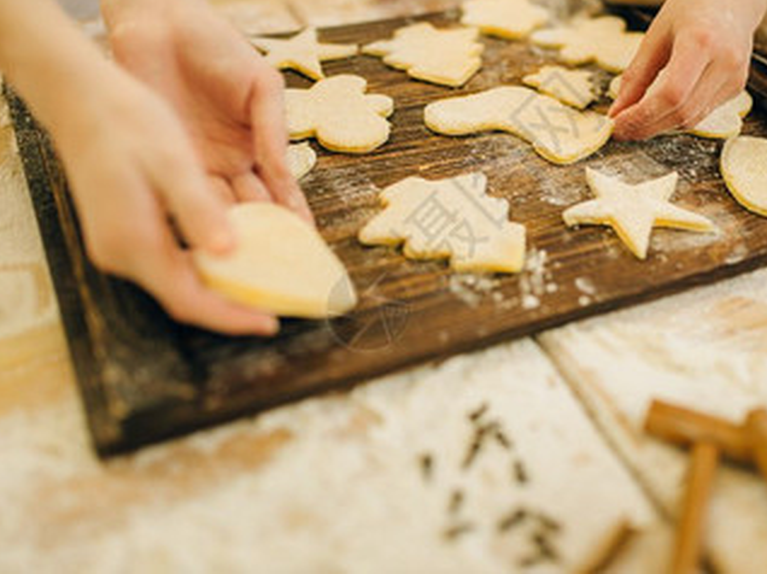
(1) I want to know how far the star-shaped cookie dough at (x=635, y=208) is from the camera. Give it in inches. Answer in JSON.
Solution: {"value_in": 19.7}
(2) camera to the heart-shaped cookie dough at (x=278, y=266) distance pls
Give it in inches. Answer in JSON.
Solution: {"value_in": 16.6}
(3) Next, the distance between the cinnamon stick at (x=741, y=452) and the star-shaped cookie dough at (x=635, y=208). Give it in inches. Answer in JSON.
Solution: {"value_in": 5.1}
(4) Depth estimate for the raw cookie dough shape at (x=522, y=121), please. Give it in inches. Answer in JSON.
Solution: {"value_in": 22.5}
